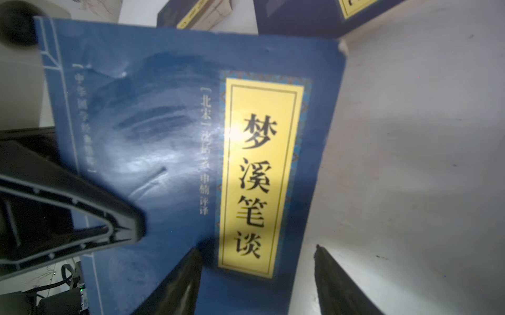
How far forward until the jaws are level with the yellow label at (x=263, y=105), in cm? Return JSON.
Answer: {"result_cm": 0.9}
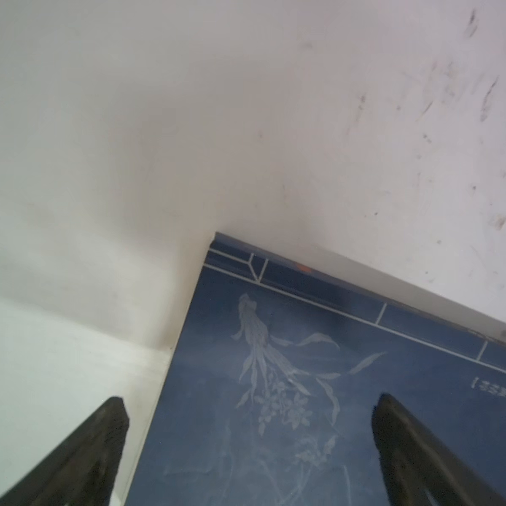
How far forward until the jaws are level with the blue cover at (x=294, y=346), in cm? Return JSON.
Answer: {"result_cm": 1.7}
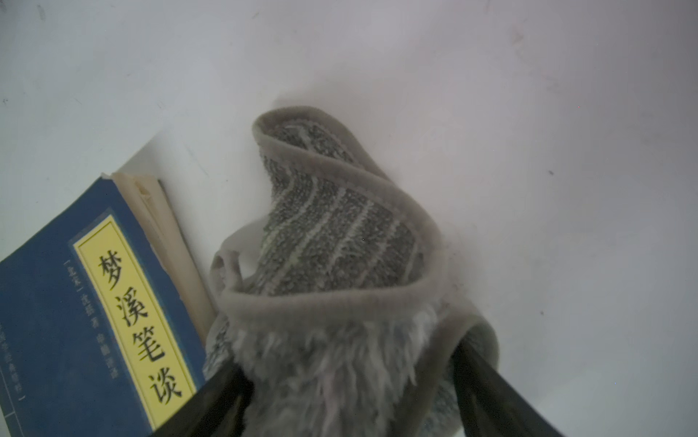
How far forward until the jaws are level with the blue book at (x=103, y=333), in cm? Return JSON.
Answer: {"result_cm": 1.7}
